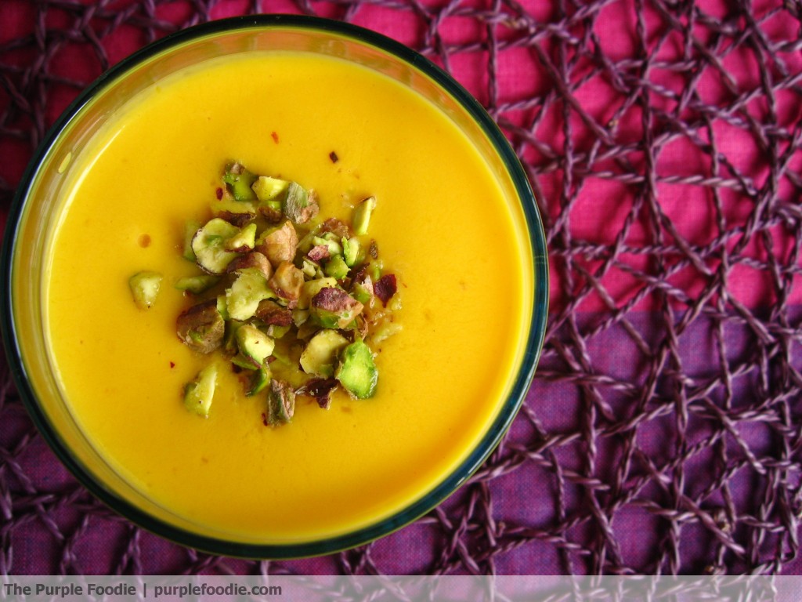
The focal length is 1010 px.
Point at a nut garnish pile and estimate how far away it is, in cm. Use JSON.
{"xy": [280, 295], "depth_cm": 13.9}
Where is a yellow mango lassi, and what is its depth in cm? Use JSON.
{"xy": [411, 235], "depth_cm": 14.3}
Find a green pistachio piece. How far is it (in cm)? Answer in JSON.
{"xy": [358, 370], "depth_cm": 13.9}
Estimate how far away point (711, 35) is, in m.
0.166
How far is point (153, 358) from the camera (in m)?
0.142
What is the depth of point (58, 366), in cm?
14.6
